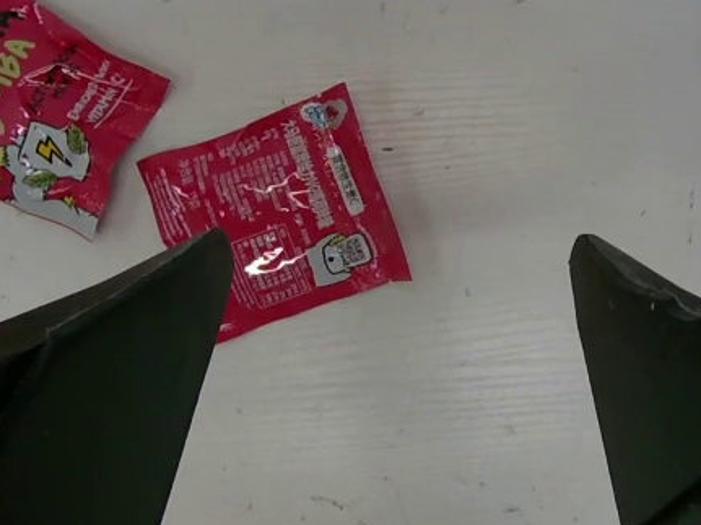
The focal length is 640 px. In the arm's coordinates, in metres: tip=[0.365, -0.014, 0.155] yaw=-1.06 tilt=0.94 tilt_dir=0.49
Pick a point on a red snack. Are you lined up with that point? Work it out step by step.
Red snack: at (290, 184)
Spot straight below the gripper: (402, 230)
Error right in the image: about -0.050 m
Error up in the image: about 0.020 m
Image right, in the arm's axes = (cos(yaw), sin(yaw)) = (cos(-1.06), sin(-1.06)) = (0.489, -0.872)
Image up, in the arm's axes = (-sin(yaw), cos(yaw)) = (0.872, 0.489)
Move = error right * image right + error up * image up = -0.050 * (0.489, -0.872) + 0.020 * (0.872, 0.489) = (-0.007, 0.053) m
Goal = tip + move = (0.365, -0.014) + (-0.007, 0.053) = (0.358, 0.039) m
Length of the move = sqrt((-0.007)^2 + 0.053^2) = 0.053 m
Lined up (within 0.02 m)? 0.053 >= 0.02, so no
